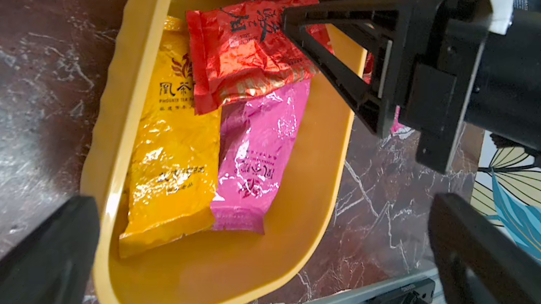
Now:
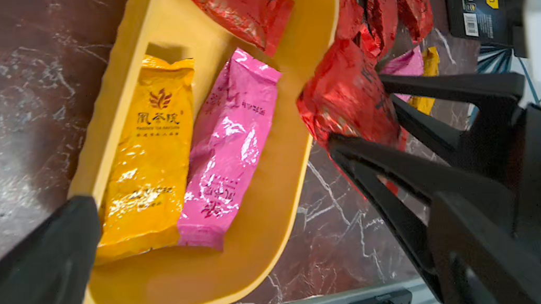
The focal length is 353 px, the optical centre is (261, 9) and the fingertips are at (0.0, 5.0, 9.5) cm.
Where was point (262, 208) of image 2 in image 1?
[302, 187]
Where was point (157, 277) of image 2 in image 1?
[191, 266]
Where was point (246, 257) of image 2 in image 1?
[287, 240]
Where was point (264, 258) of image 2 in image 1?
[306, 240]
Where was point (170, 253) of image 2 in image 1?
[204, 240]
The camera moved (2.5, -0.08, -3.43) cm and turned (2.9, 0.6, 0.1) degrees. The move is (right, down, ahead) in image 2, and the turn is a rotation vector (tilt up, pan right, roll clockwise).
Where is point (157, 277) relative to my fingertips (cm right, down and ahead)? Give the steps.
In image 1: (191, 266)
Lens distortion: small
With the camera's turn undone = (191, 266) rotated by (-2.9, -0.6, -0.1) degrees = (185, 295)
Parallax in x = 185 - 157 = 28 px
Pixels from centre = 185 - 261 = -76 px
Depth = (focal length * move right - pixels from centre * move ahead) / parallax = (353 * 2.5 - (-76) * (-3.43)) / 28 = (882.5 - 260.68) / 28 = 621.82 / 28 = 22.2 cm
Right of the camera: about -6.6 cm
Down from the camera: about 15.8 cm
Offset = (right, down, depth) - fingertips = (-6.6, 15.8, 22.2) - (0.0, 5.0, 9.5) = (-6.6, 10.8, 12.7) cm
Between the fingers? no
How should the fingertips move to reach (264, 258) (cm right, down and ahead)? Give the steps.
In image 1: (306, 240)
Lens distortion: small
With the camera's turn undone = (306, 240) rotated by (-2.9, -0.6, -0.1) degrees = (304, 266)
Parallax in x = 304 - 264 = 40 px
Pixels from centre = 304 - 261 = 43 px
Depth = (focal length * move right - pixels from centre * move ahead) / parallax = (353 * 2.5 - 43 * (-3.43)) / 40 = (882.5 - (-147.49)) / 40 = 1029.99 / 40 = 25.7 cm
Right of the camera: about 0.3 cm
Down from the camera: about 17.0 cm
Offset = (right, down, depth) - fingertips = (0.3, 17.0, 25.7) - (0.0, 5.0, 9.5) = (0.3, 12.0, 16.2) cm
Between the fingers? no
